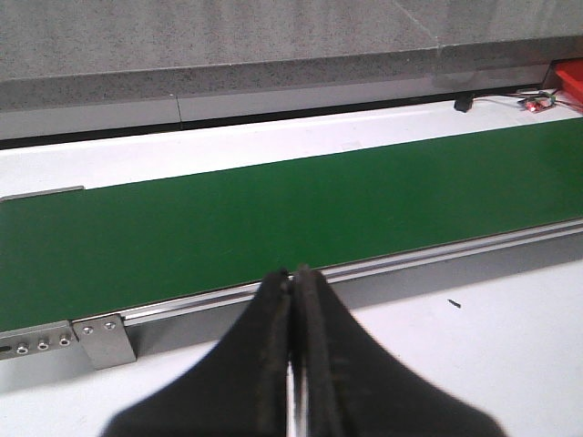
When the point at column 59, row 411 and the point at column 538, row 44 are compared by distance to the camera, the closer is the point at column 59, row 411.
The point at column 564, row 132 lies at a distance from the point at column 493, row 72 of about 211 mm.
Taking depth into account, the point at column 59, row 411 and the point at column 347, row 56 are 511 mm apart.
The camera is separated from the point at column 347, row 56 by 609 mm.
The depth of the point at column 455, row 310 is 425 mm.
In camera coordinates, the point at column 233, row 82 has a depth of 595 mm.
